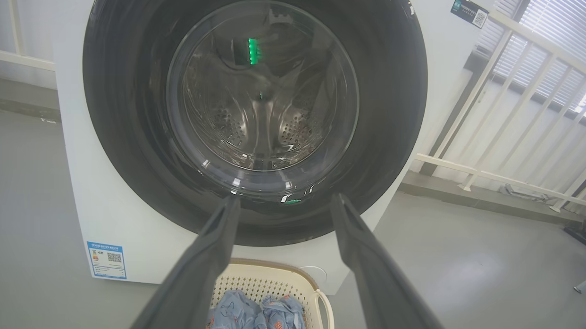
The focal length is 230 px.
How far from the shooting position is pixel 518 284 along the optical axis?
2.869ft

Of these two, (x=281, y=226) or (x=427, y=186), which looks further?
(x=427, y=186)

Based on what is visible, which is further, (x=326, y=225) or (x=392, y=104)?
(x=326, y=225)

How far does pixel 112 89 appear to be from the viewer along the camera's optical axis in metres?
0.289

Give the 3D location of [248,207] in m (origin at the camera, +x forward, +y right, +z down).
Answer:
(0.409, -0.078, 0.076)

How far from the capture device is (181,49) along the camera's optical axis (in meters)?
0.304

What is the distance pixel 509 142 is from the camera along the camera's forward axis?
1347mm

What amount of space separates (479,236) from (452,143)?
551 millimetres

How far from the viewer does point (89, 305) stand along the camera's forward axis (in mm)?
452

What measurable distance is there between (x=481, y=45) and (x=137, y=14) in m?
1.429

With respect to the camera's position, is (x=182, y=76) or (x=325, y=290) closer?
(x=182, y=76)

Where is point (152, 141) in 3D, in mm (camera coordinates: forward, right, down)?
(336, -208, -34)

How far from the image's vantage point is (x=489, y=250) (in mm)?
1039

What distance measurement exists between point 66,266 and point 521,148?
6.980 feet

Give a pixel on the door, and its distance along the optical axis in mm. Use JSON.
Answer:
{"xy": [396, 113], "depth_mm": 339}

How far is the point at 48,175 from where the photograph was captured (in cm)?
71.6

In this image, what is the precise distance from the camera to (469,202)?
1380mm

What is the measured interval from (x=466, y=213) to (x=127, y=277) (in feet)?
5.163
